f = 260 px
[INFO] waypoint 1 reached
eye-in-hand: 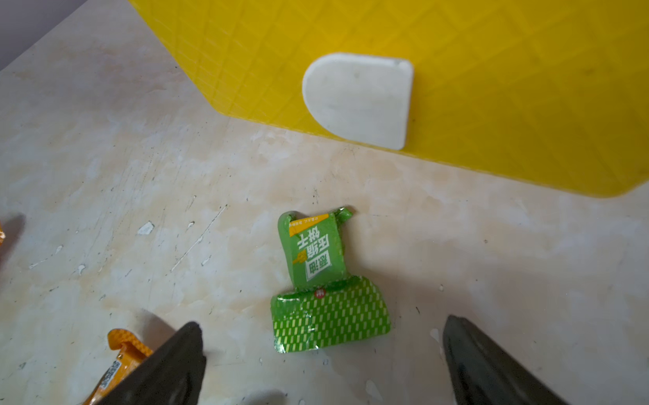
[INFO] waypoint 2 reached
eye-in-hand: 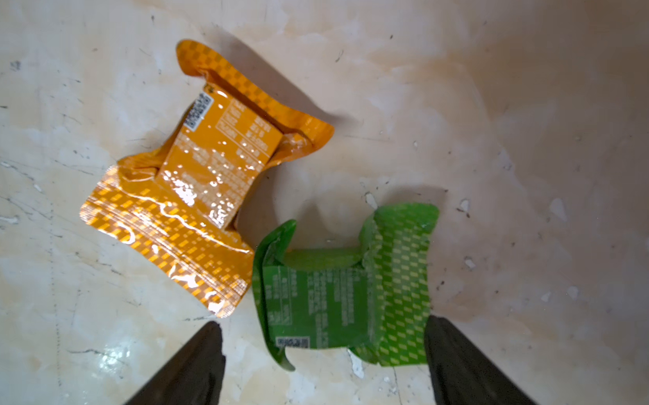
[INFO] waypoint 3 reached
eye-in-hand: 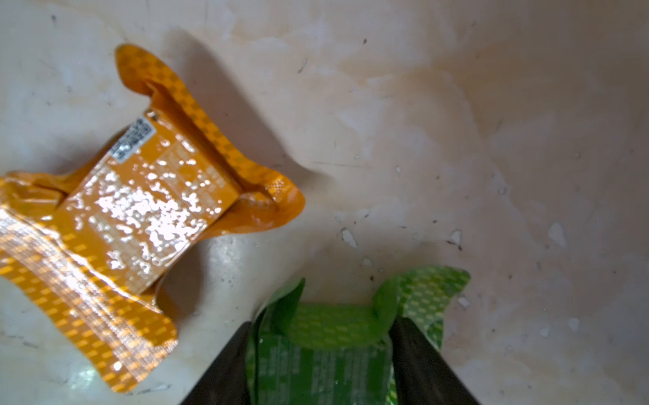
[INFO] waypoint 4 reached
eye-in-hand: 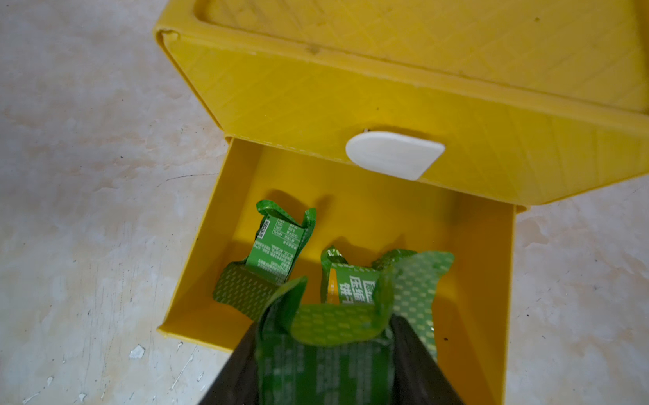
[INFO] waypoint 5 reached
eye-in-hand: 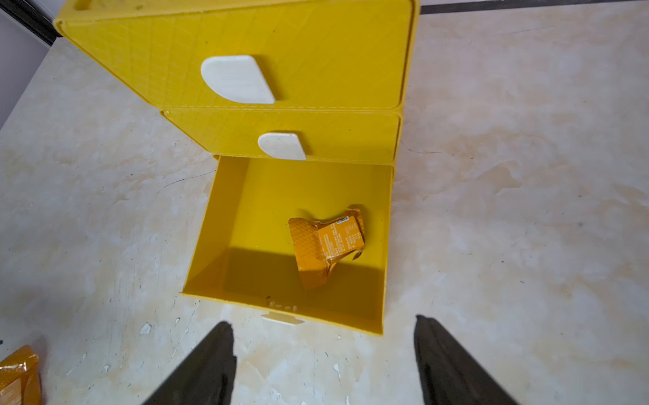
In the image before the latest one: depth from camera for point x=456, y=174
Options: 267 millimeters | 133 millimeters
133 millimeters
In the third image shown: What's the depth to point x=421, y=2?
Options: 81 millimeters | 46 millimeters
81 millimeters
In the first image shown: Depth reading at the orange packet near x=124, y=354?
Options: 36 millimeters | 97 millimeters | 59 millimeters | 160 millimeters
160 millimeters
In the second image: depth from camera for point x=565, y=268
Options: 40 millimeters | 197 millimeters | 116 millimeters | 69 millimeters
116 millimeters
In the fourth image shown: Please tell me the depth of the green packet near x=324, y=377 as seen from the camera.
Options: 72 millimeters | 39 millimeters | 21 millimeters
72 millimeters
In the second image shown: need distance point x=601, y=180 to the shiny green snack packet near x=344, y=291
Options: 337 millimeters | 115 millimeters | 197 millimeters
115 millimeters
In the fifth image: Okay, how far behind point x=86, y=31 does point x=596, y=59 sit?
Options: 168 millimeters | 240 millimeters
168 millimeters
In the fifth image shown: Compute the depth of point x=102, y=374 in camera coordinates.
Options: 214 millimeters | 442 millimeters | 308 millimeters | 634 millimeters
308 millimeters
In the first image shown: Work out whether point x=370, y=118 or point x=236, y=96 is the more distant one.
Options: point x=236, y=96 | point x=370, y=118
point x=236, y=96
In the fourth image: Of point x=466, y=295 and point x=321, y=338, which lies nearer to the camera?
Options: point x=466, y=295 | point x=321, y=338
point x=321, y=338
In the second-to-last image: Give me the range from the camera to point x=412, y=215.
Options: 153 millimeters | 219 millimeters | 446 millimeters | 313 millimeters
219 millimeters
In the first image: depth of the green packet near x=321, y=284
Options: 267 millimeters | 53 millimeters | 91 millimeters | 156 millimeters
156 millimeters
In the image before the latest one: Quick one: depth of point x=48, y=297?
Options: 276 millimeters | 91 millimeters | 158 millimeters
276 millimeters
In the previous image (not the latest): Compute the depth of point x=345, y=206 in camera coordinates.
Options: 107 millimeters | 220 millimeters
220 millimeters
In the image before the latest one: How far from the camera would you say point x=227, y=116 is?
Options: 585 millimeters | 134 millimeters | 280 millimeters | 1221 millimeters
134 millimeters
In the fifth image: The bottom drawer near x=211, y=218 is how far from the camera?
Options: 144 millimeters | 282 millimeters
282 millimeters
